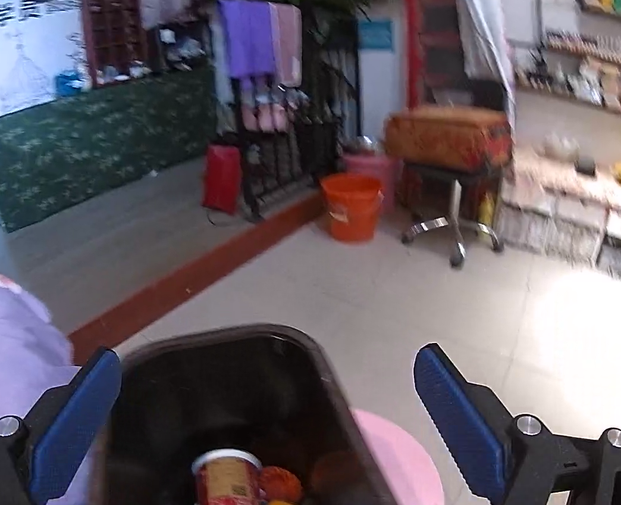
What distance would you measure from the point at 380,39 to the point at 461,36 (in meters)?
0.613

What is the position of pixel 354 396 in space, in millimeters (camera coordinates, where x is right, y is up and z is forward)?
(132, -409, 990)

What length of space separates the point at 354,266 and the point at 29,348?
1403mm

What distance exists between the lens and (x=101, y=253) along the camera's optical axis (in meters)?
1.490

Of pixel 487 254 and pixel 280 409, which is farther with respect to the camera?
pixel 487 254

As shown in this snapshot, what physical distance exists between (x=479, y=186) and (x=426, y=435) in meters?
1.291

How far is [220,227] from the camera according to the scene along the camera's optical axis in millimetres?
1660

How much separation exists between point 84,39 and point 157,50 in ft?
2.028

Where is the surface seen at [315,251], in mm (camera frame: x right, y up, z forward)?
(24, 7, 1721)

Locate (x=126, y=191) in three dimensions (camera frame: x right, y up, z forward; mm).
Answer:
(-1233, 414, 2225)

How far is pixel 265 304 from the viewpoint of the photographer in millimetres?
1381

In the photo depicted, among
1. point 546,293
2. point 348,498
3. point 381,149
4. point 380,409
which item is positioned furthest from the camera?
point 381,149

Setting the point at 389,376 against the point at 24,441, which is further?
the point at 389,376

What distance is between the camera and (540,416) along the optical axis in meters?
0.838

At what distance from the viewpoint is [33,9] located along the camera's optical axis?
1652 mm

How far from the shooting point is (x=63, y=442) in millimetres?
65

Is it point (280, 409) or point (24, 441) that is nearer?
point (24, 441)

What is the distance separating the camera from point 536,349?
3.494 ft

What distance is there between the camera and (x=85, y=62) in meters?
2.157

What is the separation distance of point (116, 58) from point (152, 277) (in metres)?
2.112

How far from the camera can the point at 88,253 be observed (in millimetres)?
1497

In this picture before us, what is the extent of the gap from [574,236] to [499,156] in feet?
1.959

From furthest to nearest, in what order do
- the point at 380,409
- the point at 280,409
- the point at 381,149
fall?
1. the point at 381,149
2. the point at 380,409
3. the point at 280,409
